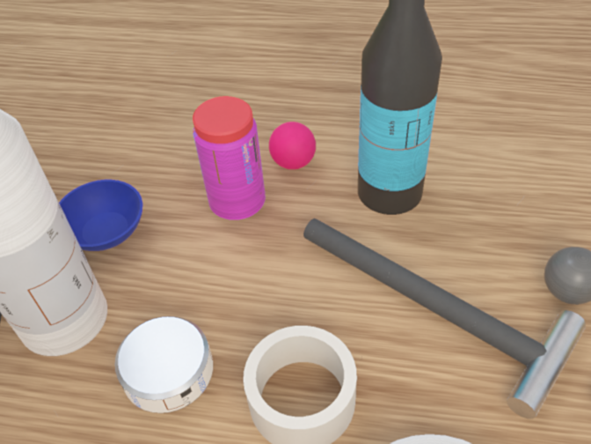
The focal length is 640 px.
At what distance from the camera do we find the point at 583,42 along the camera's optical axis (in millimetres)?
920

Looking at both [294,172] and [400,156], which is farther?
[294,172]

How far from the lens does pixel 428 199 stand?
2.419 ft

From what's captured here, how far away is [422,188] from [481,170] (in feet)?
0.304

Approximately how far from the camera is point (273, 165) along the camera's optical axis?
2.581ft

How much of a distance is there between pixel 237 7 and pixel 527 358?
71.0 centimetres

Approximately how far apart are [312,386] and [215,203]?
0.765ft

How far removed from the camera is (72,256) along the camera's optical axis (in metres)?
0.573

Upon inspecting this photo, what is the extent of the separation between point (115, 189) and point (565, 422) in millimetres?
523

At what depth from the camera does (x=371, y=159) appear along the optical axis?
26.52 inches

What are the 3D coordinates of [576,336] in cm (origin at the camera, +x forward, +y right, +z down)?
(58.9, 26.0, 10.5)

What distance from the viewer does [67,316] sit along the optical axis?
23.44 inches

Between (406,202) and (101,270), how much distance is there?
1.116 ft

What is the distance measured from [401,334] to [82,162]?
0.450 meters

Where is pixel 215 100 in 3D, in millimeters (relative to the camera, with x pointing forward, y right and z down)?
(665, -83, -125)

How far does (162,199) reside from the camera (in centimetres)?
75.8

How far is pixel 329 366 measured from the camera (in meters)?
0.596

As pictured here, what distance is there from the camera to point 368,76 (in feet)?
1.978

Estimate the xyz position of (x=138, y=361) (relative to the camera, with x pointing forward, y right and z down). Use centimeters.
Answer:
(58.1, -14.1, 12.5)
